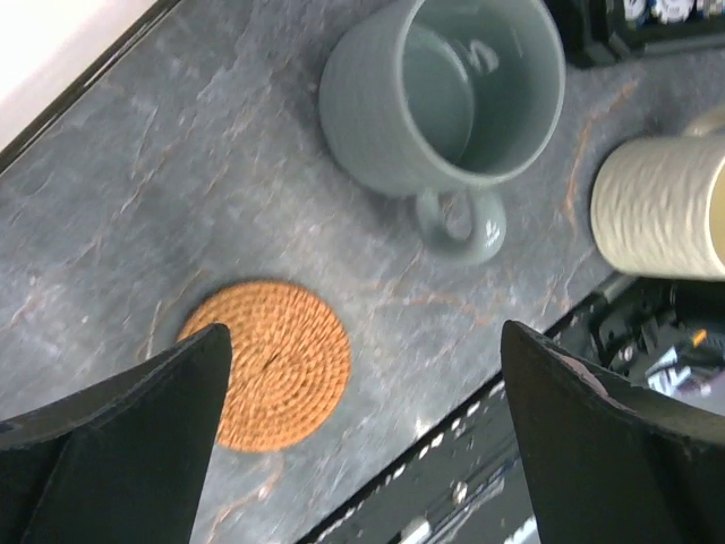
Leave the leftmost of the two items and take the other. Which one gets taken, the grey-green mug at (441, 87) or the white-lined mug at (693, 192)? Answer: The white-lined mug
If this photo were printed on thin paper and held up to a light, would the grey-green mug at (441, 87) look to the left or right of the white-lined mug at (693, 192) when seen from the back? Answer: Right
